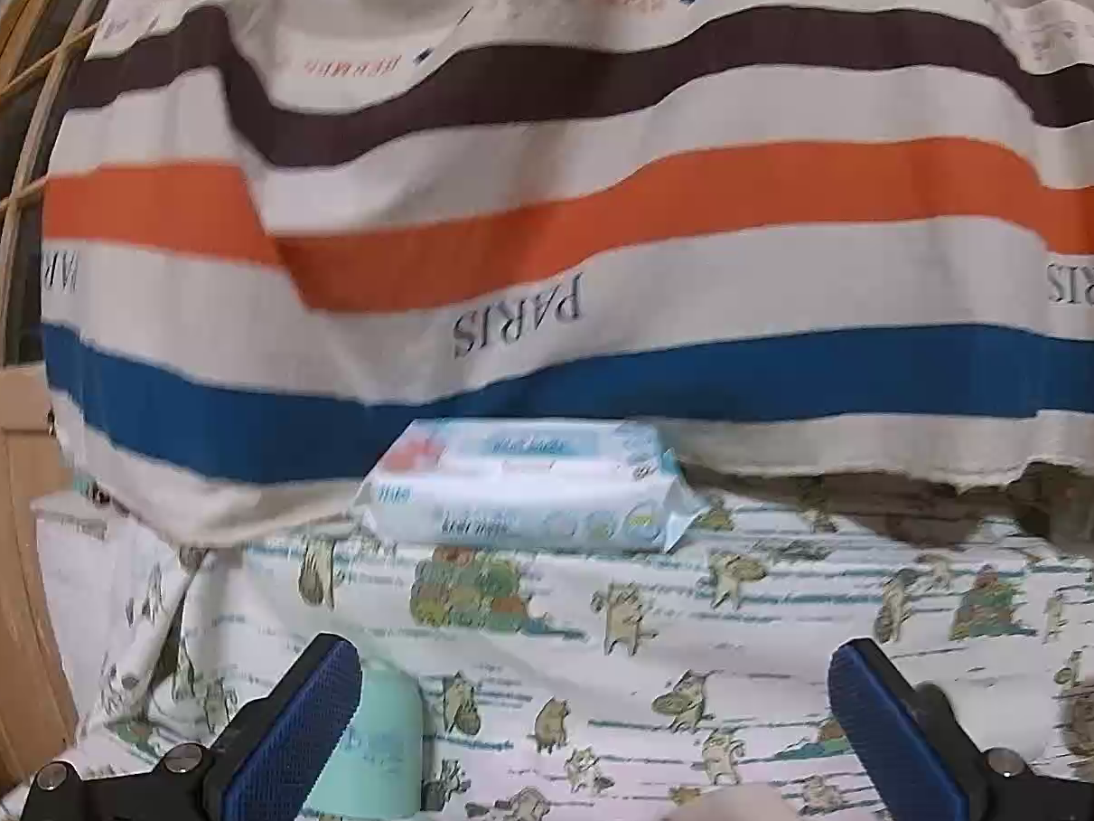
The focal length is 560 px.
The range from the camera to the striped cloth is 13.1 inches.
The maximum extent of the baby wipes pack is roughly 7.9 inches.
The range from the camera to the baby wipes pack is 13.1 inches.
